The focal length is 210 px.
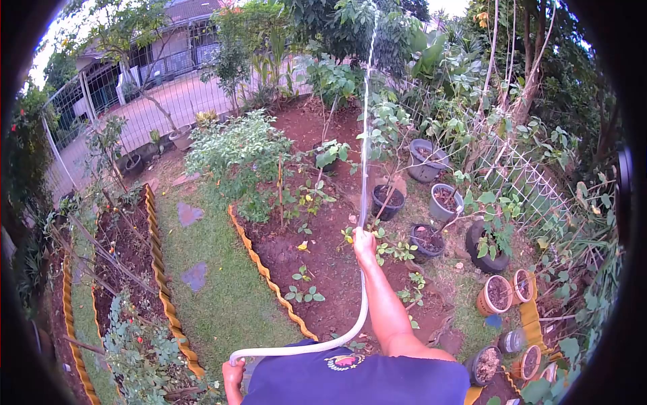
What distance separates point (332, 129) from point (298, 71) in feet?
5.201

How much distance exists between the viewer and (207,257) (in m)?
1.608

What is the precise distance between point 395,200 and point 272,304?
158.8cm

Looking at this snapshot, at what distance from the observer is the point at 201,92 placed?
252.4cm

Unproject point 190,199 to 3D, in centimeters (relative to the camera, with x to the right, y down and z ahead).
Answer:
(-143.4, 1.2, 204.3)

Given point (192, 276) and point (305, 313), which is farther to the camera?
point (192, 276)

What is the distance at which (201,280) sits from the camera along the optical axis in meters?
1.436

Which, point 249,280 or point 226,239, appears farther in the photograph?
point 226,239

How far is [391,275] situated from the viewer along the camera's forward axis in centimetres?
156.7

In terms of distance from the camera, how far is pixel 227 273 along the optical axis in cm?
153.5

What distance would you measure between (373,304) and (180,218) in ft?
6.896

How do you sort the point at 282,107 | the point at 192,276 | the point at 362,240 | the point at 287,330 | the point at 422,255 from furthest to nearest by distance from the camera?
the point at 282,107, the point at 422,255, the point at 192,276, the point at 287,330, the point at 362,240

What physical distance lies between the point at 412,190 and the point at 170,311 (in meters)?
3.022

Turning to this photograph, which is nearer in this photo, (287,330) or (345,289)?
(287,330)

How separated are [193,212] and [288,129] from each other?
197.2 cm

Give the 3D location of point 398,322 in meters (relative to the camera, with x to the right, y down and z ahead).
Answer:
(0.195, 0.291, 0.396)

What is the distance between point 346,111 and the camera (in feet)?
11.178

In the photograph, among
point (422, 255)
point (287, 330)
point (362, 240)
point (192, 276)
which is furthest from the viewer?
point (422, 255)

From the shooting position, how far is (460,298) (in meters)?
1.498

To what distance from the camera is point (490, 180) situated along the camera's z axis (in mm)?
2402

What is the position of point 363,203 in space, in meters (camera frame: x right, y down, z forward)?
(0.144, 0.015, 0.615)

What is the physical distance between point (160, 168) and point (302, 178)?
2222 millimetres

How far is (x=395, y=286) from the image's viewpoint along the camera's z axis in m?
1.501
